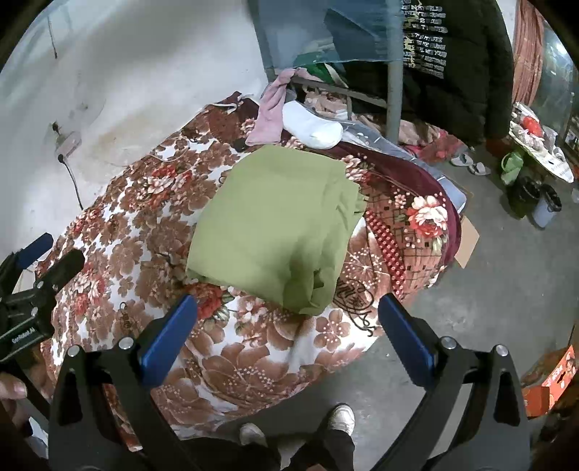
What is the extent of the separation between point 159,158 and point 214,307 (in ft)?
2.887

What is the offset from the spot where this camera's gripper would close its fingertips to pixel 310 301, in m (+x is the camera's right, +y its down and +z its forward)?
(0.035, 0.074, 0.231)

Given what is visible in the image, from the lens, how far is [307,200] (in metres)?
0.484

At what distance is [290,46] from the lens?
3.106ft

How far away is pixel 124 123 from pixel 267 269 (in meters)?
1.122

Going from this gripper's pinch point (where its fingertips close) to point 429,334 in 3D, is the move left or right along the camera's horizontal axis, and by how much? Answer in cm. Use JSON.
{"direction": "right", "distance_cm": 5.8}

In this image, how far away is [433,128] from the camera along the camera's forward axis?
68.6 cm

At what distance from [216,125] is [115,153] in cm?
59.4

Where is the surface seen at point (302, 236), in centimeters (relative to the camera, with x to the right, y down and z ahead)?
(2.7, 0.2, 44.1)

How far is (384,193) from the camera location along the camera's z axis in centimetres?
55.0

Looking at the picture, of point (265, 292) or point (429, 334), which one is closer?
point (429, 334)

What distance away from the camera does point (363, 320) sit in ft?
1.458

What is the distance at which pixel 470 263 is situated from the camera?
3.160ft

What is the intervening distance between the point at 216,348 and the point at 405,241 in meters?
0.507

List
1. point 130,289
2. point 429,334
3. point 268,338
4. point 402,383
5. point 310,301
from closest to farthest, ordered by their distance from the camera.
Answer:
point 429,334, point 310,301, point 268,338, point 130,289, point 402,383

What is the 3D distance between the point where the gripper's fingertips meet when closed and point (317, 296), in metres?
0.256

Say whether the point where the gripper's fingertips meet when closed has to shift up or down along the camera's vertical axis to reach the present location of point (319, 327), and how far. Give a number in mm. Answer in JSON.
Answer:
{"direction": "down", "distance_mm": 160}

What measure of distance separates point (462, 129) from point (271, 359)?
2.560 feet

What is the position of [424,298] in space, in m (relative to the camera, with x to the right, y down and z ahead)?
(0.678, 0.316, 0.933)

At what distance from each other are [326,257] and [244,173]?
0.294 metres

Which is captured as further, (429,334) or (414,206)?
(414,206)

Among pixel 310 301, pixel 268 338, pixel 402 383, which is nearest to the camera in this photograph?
pixel 310 301

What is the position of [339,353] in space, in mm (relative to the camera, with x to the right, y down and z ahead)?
(115, 265, 440)

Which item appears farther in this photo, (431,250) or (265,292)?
(431,250)

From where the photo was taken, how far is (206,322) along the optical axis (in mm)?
496

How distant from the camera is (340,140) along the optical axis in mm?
755

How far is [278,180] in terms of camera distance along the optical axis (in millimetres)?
518
